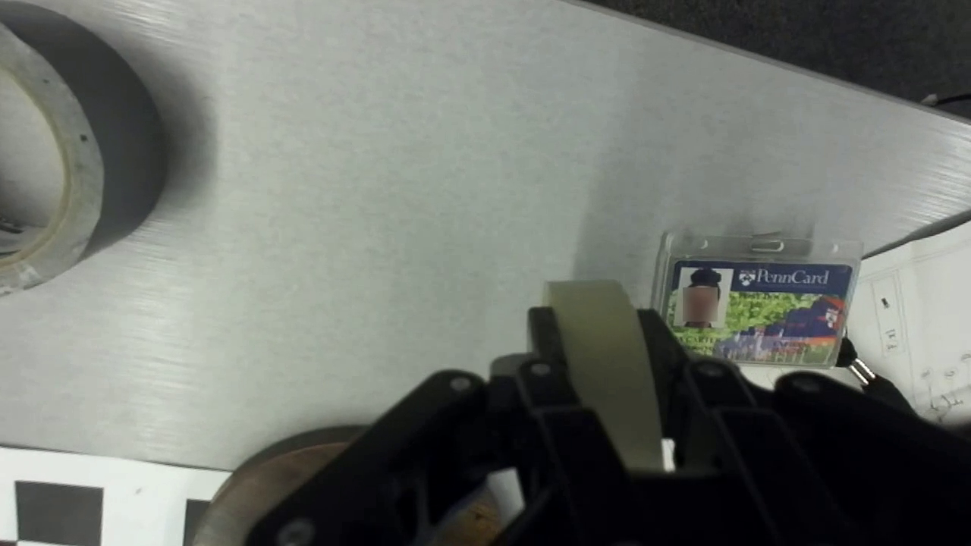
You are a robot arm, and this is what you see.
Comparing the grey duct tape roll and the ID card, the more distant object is the ID card.
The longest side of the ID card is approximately 3.5 inches.
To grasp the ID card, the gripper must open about 2.1 inches.
